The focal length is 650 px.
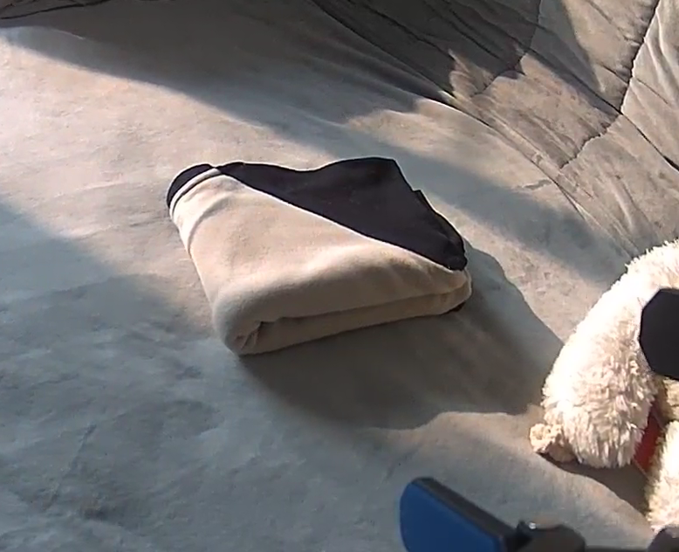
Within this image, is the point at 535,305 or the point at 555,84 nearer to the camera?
the point at 535,305

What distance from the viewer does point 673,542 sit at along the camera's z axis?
88 mm

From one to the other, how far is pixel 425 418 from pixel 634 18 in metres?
0.462

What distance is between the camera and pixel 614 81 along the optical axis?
2.068 ft

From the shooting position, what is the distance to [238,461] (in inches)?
15.33

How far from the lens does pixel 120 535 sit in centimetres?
33.7

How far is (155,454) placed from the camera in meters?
0.381

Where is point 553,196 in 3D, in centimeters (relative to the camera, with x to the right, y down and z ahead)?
(21.6, -8.0, 62.4)

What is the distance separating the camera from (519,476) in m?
0.414

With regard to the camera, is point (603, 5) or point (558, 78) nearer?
point (603, 5)

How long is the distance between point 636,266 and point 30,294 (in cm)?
46.9

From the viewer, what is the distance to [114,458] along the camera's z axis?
0.372 metres

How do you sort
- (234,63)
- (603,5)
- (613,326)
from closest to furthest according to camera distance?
1. (613,326)
2. (603,5)
3. (234,63)

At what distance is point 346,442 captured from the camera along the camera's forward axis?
41.4 cm

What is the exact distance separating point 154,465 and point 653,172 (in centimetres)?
53.6

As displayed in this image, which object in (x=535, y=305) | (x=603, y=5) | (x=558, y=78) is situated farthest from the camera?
(x=558, y=78)

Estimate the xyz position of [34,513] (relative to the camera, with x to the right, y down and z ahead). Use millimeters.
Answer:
(-173, 138, 331)

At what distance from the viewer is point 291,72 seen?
75.7 centimetres

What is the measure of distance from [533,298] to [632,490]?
0.182 m

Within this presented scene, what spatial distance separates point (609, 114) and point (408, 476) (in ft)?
1.501

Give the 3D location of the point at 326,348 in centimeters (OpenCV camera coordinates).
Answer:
(-0.9, 5.2, 46.6)

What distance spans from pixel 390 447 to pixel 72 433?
0.206m

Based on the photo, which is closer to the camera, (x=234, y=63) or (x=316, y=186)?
(x=316, y=186)
